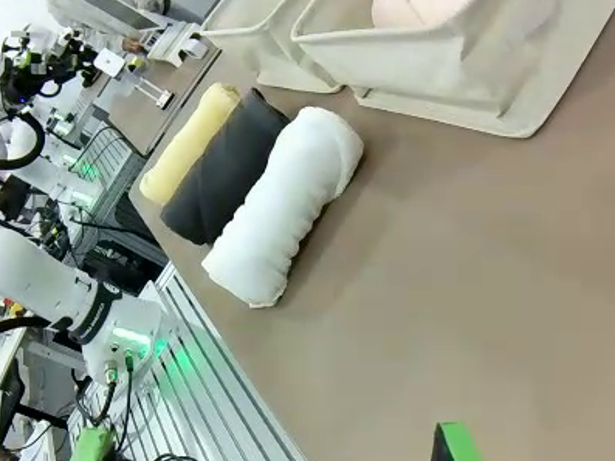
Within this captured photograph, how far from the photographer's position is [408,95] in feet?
1.734

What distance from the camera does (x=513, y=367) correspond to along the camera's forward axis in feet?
1.171

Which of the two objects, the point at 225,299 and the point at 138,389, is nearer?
the point at 225,299

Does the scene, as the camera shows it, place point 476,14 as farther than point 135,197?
No

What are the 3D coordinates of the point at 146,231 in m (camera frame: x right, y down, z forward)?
(-0.607, -0.004, 2.085)

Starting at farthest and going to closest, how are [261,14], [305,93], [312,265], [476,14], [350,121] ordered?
[261,14] > [305,93] > [350,121] > [312,265] > [476,14]

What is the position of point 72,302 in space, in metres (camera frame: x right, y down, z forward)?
(-0.425, 0.124, 0.957)

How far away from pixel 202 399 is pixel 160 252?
1.355m

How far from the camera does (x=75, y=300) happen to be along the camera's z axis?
960 mm

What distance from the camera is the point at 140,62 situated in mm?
2222

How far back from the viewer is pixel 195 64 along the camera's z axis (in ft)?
6.324

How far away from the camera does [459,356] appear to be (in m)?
0.395

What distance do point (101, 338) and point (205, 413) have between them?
292 mm

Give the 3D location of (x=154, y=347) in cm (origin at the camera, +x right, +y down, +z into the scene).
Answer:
(-28.7, 21.6, 101.7)

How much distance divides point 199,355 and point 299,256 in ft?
1.359

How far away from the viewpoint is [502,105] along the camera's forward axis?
0.425 metres

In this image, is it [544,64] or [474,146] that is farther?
[474,146]

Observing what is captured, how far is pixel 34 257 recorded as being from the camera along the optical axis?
2.951ft

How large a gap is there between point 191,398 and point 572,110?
28.05 inches

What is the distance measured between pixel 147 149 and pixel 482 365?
5.475 feet

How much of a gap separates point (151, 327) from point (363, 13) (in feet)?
2.281

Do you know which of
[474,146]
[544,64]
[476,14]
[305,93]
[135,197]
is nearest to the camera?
[476,14]

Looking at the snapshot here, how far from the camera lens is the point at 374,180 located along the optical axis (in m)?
0.574
